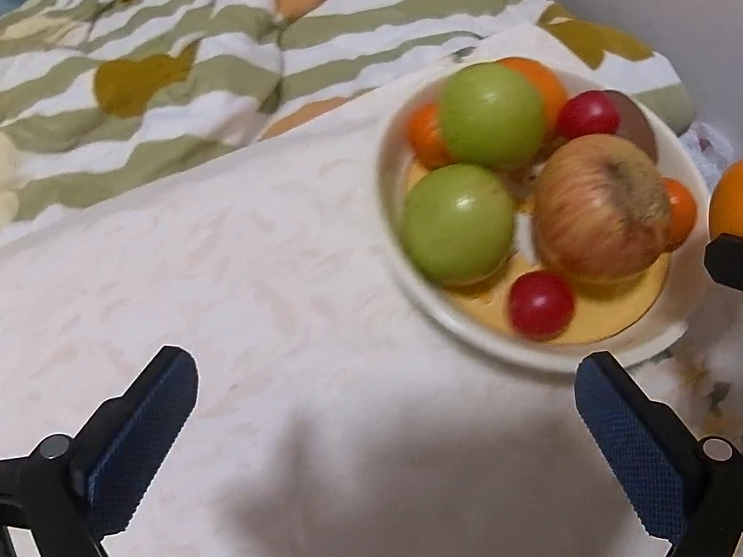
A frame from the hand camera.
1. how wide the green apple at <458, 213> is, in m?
0.049
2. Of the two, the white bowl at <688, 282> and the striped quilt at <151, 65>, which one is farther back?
striped quilt
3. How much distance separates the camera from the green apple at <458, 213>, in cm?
18.5
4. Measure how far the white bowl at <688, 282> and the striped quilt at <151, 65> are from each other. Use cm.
67.0
